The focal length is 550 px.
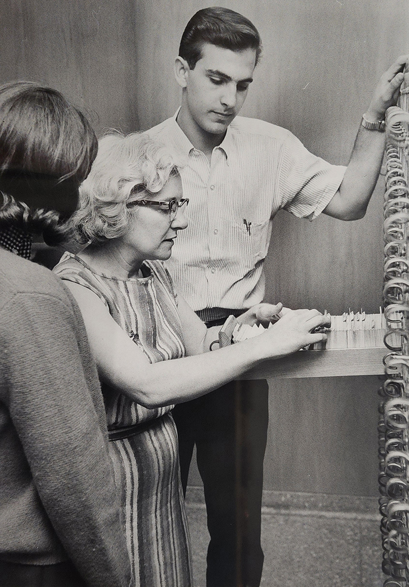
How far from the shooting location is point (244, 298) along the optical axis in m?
1.10

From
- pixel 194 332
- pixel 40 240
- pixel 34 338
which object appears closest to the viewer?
pixel 34 338

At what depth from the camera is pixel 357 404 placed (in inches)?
42.1

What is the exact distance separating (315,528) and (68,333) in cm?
69

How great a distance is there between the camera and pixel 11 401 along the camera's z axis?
2.17ft

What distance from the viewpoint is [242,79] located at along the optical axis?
1047 millimetres

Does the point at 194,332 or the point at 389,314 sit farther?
the point at 194,332

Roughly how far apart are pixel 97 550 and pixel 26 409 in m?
0.23

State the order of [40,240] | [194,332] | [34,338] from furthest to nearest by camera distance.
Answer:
[194,332]
[40,240]
[34,338]

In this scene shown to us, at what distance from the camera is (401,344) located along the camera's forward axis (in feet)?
3.08

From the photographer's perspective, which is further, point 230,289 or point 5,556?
point 230,289

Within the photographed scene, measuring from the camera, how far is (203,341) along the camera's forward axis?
1.06m

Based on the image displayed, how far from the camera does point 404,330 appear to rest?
2.96ft

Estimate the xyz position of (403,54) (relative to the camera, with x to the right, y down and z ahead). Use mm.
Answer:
(358, -430, 996)

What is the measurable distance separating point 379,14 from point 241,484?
3.02 ft

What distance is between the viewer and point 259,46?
1.04m

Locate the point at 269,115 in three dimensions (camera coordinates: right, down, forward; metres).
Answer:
(0.12, -0.34, 1.07)

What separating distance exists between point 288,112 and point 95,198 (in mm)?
404

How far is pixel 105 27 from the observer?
3.57 feet

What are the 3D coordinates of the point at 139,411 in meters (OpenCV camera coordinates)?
(-0.12, 0.21, 0.98)

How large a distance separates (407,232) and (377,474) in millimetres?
477

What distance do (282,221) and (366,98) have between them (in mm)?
270

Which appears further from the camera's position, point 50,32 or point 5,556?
point 50,32
